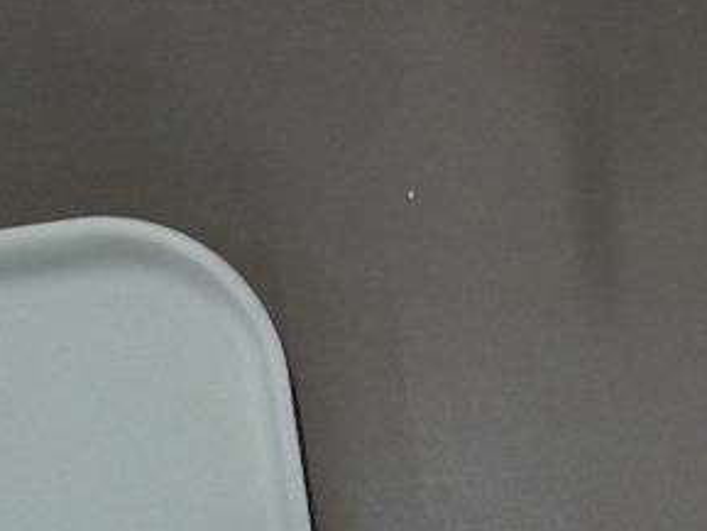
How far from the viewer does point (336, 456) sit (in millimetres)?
235

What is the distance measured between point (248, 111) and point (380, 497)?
3.26 inches

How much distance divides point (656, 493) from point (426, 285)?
0.205 feet

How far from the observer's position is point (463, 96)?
22.0cm

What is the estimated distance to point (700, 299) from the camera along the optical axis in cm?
22.7

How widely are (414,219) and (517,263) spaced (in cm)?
2.2

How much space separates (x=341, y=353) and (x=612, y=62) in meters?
0.08

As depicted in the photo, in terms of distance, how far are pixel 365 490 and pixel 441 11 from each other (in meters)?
0.10

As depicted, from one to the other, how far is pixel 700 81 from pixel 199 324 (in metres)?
0.11

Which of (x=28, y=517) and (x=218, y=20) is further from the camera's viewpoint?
(x=28, y=517)

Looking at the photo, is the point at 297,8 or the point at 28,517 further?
the point at 28,517

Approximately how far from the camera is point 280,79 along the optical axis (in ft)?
0.72

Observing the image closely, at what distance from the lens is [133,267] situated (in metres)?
0.23

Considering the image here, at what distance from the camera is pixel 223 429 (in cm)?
23.2

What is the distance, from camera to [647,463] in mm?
234

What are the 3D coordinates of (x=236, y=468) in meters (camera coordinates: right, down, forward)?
(-0.024, 0.041, 0.234)

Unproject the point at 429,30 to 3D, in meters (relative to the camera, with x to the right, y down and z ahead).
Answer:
(0.015, -0.046, 0.217)

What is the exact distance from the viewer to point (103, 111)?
0.22 metres

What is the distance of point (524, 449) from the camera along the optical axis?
23.4 cm

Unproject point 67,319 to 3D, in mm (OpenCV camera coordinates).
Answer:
(-58, 11, 229)
